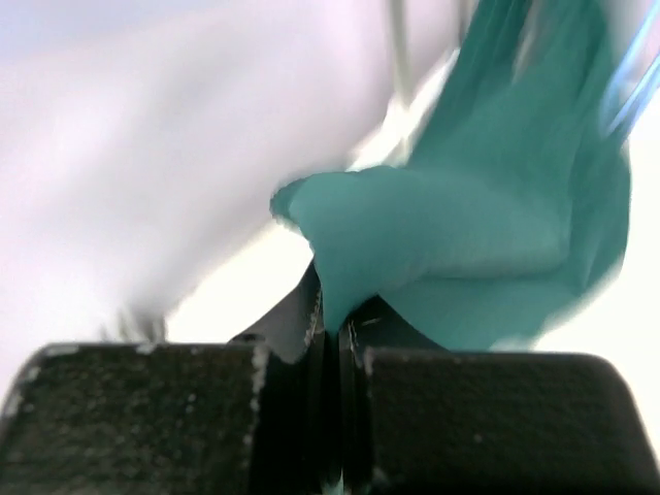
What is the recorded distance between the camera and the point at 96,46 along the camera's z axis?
0.357 meters

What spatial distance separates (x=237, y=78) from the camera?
1.535 ft

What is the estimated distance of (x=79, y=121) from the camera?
1.247 feet

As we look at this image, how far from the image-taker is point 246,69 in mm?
471

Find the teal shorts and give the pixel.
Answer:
(455, 228)
